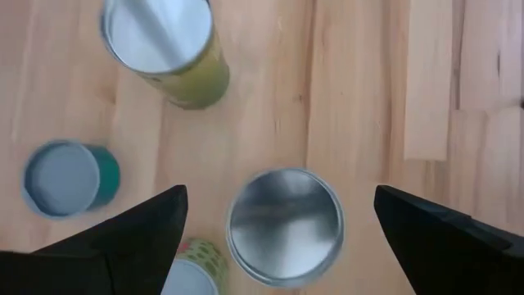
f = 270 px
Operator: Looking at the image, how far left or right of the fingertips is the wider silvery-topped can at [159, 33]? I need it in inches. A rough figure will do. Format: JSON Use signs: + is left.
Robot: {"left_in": 3}
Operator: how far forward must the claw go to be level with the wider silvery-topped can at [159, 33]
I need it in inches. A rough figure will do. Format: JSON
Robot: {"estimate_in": 3}
